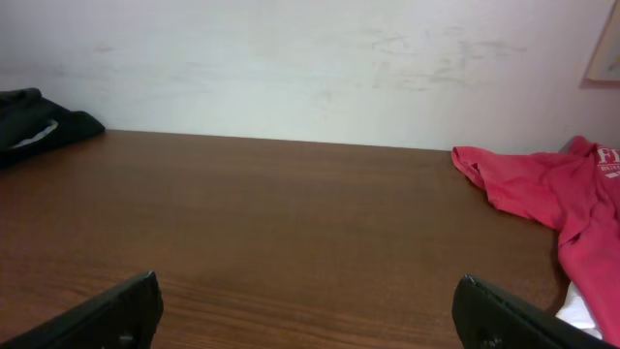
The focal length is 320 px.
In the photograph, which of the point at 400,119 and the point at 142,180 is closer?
the point at 142,180

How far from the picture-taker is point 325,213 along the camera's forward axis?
425 millimetres

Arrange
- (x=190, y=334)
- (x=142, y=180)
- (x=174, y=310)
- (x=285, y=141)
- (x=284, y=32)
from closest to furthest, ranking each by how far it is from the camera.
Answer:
1. (x=190, y=334)
2. (x=174, y=310)
3. (x=142, y=180)
4. (x=284, y=32)
5. (x=285, y=141)

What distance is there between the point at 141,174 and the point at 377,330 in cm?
44.3

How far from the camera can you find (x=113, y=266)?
0.341m

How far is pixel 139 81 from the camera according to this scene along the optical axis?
64.2 cm

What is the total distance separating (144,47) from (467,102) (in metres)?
0.612

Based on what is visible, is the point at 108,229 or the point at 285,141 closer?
the point at 108,229

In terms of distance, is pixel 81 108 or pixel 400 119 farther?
pixel 81 108

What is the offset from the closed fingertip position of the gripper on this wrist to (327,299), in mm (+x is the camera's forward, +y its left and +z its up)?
(208, -20, -87)

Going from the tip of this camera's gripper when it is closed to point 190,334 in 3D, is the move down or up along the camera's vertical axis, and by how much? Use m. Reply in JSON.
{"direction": "down", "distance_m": 0.105}

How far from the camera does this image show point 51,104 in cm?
63.1

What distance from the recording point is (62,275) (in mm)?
329

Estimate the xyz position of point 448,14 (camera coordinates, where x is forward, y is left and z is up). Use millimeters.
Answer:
(496, -224, 253)

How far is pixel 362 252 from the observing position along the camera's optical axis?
0.359 metres

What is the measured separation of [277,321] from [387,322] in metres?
0.098

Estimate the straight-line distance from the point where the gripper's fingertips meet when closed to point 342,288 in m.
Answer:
0.236

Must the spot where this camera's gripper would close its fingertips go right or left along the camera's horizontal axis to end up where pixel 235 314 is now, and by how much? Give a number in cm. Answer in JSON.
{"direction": "left", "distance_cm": 6.5}

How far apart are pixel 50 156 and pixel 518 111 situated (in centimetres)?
85.9

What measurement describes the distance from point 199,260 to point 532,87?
0.582 m

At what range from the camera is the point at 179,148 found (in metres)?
0.610

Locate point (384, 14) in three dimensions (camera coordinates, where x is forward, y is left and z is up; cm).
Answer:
(51.1, -12.6, 26.1)

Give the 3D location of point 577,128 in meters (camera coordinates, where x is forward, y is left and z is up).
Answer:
(0.542, -0.471, 0.078)

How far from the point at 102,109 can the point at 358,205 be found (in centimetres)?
60.9

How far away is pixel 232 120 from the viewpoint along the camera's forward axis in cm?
64.7

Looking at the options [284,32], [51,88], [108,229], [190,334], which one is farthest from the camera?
[51,88]

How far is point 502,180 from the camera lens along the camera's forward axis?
47.0 centimetres
